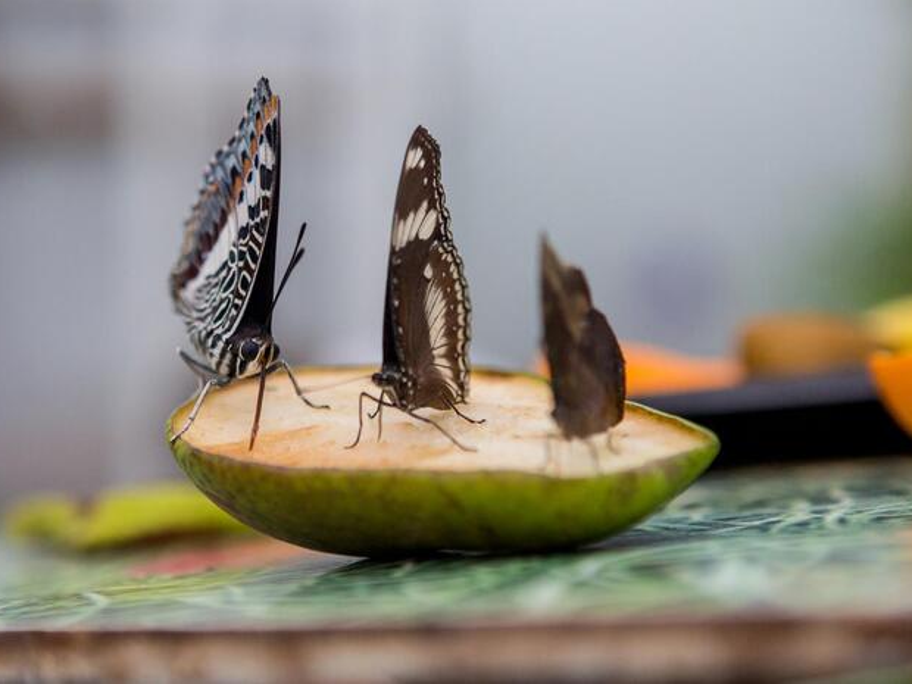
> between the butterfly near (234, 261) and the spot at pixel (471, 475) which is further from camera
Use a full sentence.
Looking at the butterfly near (234, 261) and the spot at pixel (471, 475), the one further back is the butterfly near (234, 261).
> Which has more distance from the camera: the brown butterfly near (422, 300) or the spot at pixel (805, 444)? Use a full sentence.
Between the spot at pixel (805, 444) and the brown butterfly near (422, 300), the greater distance from the camera belongs to the spot at pixel (805, 444).
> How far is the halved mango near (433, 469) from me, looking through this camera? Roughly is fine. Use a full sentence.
From the lens, the halved mango near (433, 469) is about 303 mm away.
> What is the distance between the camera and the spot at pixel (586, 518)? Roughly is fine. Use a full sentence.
Seen from the camera, the spot at pixel (586, 518) lies at a depth of 305 mm.
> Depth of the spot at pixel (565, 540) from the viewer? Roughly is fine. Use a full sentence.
The spot at pixel (565, 540) lies at roughly 310 mm from the camera.
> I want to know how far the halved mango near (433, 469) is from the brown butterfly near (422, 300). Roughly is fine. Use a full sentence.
The halved mango near (433, 469) and the brown butterfly near (422, 300) sit about 43 mm from each other.
